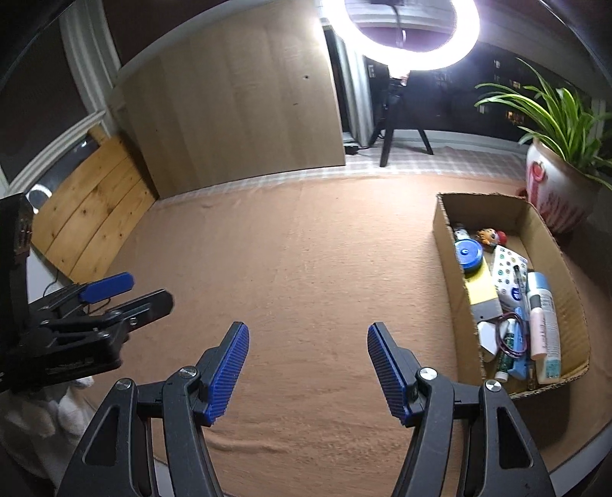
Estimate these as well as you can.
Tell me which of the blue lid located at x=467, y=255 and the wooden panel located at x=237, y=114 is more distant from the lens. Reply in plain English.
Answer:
The wooden panel sits farther back.
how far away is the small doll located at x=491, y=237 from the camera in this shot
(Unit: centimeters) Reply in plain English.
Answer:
About 25.1 cm from the camera.
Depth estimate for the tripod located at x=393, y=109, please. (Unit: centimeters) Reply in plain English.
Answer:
37.4 cm or so.
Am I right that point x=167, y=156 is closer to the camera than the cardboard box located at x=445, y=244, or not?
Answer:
No.
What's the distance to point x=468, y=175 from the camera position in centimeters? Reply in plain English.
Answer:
Estimated at 38.1 cm.
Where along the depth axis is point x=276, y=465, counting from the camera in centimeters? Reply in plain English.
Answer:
Roughly 17.2 cm from the viewpoint.
